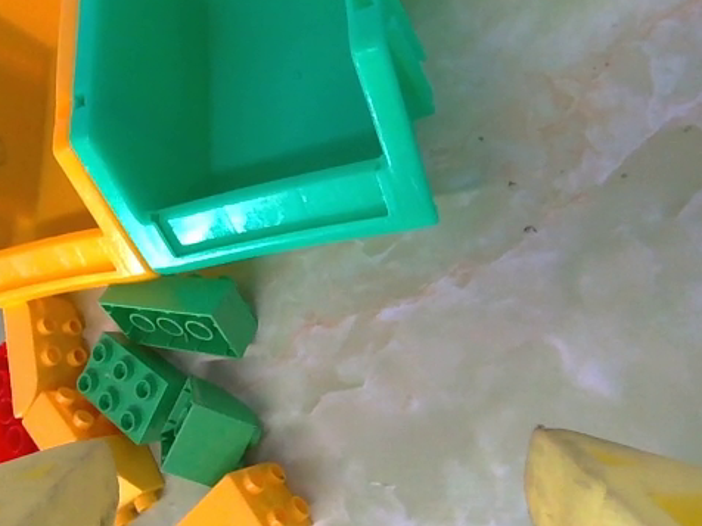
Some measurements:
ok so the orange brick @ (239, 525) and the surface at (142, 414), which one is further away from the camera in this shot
The surface at (142, 414)

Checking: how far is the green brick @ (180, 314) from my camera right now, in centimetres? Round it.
25 cm

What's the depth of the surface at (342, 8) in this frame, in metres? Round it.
0.26 m

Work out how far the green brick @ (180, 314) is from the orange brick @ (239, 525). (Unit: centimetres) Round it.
9 cm

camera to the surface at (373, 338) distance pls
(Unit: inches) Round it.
9 in

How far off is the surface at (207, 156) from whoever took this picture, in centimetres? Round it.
27 cm

